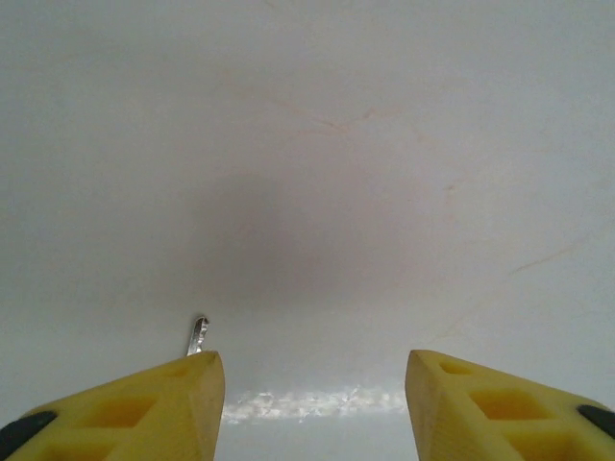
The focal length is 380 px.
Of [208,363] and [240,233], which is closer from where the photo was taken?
[208,363]

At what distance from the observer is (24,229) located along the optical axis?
4.67 inches

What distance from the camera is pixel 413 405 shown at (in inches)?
3.49

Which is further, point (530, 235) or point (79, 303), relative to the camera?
point (530, 235)

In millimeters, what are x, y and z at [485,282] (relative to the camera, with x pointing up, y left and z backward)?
(-21, -71, -150)

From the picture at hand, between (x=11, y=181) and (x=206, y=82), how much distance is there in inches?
2.70

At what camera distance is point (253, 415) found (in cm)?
13.6

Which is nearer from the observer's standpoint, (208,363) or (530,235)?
(208,363)

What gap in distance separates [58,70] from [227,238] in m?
0.074

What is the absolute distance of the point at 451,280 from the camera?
147 millimetres

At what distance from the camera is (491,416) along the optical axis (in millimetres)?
73

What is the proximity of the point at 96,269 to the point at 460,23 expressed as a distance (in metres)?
0.157

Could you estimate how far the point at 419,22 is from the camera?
0.138 meters

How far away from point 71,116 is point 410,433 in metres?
0.167

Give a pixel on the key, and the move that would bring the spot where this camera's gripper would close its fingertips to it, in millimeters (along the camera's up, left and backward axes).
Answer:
(199, 334), offset (-2, 39, -37)

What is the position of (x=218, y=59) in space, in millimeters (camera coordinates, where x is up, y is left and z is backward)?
(57, 30, -126)

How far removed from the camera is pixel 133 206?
0.407 feet

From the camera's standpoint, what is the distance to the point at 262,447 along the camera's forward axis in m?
0.138
